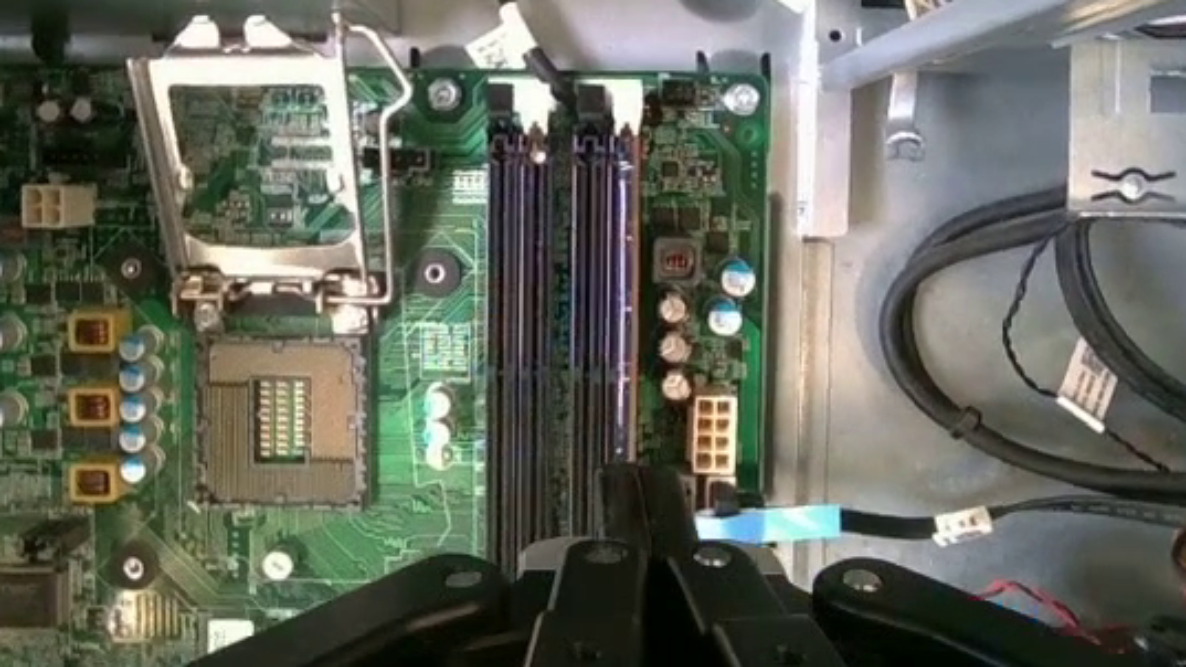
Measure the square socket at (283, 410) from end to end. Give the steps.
True size ≈ 4.1 cm
Edge pixels: (283, 341), (283, 504)
Size in pixels = 504 - 341 = 163 px
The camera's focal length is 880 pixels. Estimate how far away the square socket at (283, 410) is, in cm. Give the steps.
Depth = focal length * true size / size in pixels = 880 * 4.1 / 163 = 22.1 cm
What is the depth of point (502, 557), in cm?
21.1
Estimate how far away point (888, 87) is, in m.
0.23
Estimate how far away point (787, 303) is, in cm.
22.5
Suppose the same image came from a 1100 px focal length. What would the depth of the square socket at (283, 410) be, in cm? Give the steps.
Depth = focal length * true size / size in pixels = 1100 * 4.1 / 163 = 27.7 cm
